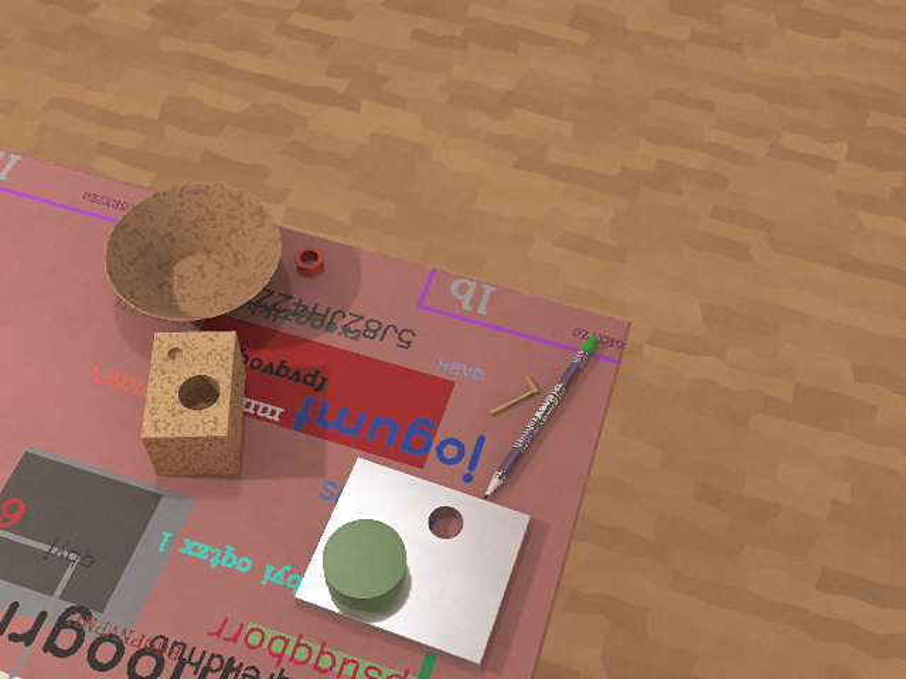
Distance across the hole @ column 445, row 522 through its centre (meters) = 0.02m
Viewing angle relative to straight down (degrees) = 34 degrees
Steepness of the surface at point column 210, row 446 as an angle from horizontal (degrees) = 90 degrees
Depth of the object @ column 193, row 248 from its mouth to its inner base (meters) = 0.04m
